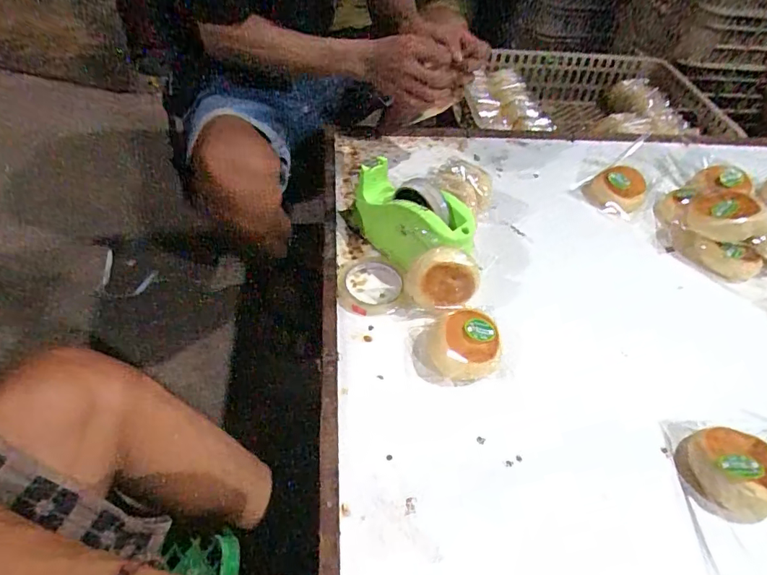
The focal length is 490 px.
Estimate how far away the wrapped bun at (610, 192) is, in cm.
82.4
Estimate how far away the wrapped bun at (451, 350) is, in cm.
59.0
